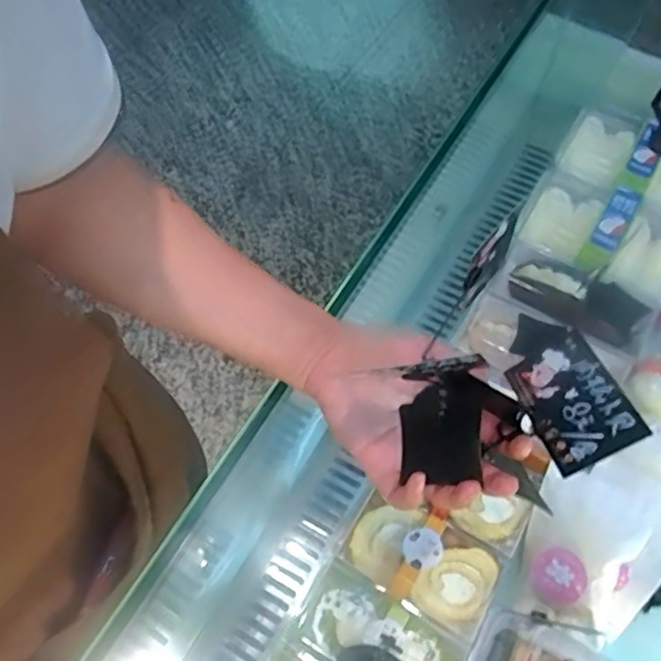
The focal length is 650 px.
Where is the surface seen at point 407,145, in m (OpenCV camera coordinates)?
(0.214, -0.519, 1.845)

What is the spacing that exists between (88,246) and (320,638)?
420mm

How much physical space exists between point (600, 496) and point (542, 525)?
61mm

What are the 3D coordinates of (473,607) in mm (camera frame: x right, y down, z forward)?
(137, 266, 621)

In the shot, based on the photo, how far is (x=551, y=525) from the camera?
0.621 m

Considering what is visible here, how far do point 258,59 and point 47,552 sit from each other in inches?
77.20

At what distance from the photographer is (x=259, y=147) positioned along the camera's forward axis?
183.7cm

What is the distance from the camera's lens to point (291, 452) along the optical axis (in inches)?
28.07

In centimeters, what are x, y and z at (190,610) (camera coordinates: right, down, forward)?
(-13.8, 27.6, 63.2)

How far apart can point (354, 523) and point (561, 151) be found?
0.569 metres

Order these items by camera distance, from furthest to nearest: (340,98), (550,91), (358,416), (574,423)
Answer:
(340,98)
(550,91)
(358,416)
(574,423)

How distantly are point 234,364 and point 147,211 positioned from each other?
1.081 metres

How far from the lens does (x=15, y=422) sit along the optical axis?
0.835ft

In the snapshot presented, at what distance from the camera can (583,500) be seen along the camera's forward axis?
625 mm

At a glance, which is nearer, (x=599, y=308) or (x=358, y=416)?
(x=358, y=416)

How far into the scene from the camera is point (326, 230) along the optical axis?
5.505 ft

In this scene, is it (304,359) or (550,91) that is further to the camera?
(550,91)

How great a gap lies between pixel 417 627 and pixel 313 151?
4.792 feet

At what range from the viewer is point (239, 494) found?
69.2 cm

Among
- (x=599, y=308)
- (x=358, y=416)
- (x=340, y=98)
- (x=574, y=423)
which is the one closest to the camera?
(x=574, y=423)

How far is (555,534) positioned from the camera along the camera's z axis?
2.021 ft

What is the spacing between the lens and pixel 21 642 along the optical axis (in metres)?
0.332

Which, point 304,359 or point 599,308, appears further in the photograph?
point 599,308
